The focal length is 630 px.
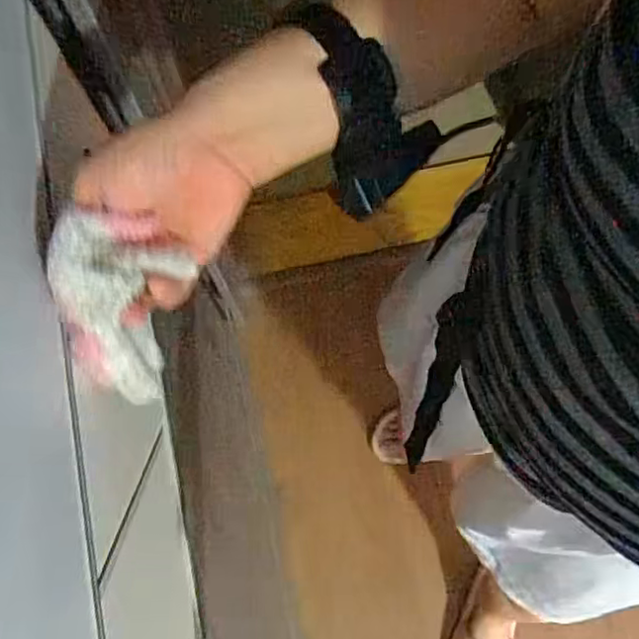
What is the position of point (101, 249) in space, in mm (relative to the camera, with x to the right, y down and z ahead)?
(-108, -35, 315)

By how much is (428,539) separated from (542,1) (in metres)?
1.177

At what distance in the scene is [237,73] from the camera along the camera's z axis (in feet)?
1.063

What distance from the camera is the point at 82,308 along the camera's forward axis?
0.994 feet

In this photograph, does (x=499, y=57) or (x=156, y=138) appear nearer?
(x=156, y=138)

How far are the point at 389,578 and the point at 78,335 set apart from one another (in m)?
1.144

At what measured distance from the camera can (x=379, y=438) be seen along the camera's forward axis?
1282mm

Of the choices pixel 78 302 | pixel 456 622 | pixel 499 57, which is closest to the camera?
pixel 78 302

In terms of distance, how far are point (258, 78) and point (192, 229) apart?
0.291 feet

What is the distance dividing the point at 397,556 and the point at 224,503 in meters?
0.377

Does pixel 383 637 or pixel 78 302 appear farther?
pixel 383 637

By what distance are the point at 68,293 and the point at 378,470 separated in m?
1.091

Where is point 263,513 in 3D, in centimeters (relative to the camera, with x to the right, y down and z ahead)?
(-11.3, 39.4, 128.3)

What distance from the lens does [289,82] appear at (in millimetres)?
331

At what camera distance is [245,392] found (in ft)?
4.158

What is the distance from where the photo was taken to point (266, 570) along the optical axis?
1274 millimetres

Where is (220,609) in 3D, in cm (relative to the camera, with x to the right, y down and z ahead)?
(-19.3, 56.4, 123.2)

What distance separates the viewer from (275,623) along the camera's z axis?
125.1cm

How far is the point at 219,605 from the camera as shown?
1234mm

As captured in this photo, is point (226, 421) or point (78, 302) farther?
point (226, 421)

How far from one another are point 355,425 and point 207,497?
33.0 cm

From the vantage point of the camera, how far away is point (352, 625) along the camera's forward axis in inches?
50.25

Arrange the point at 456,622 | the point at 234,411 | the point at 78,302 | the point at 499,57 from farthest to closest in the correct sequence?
the point at 234,411
the point at 456,622
the point at 499,57
the point at 78,302
